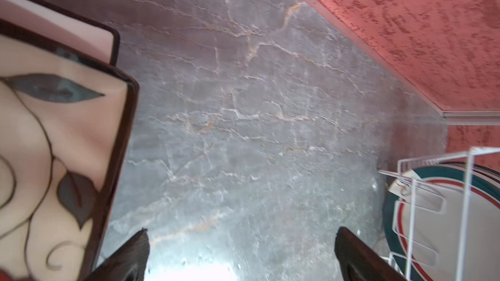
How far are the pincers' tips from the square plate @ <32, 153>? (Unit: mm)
Something like 116 mm.
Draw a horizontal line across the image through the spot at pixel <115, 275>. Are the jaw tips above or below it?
The jaw tips appear above the spot at pixel <115, 275> in the image.
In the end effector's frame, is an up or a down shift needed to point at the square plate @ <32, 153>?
Shift up.
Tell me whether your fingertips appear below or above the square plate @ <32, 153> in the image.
The fingertips appear below the square plate @ <32, 153> in the image.
